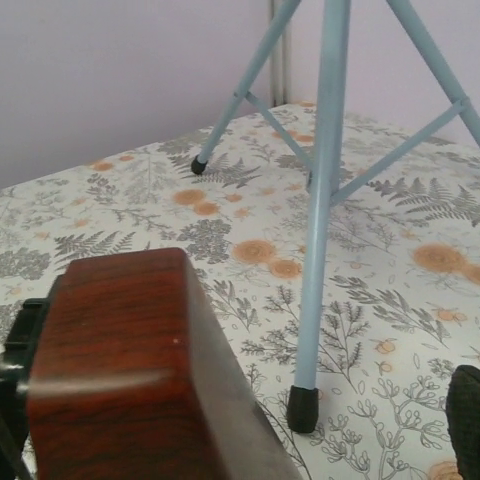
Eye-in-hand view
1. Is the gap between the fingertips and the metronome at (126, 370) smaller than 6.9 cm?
Yes.
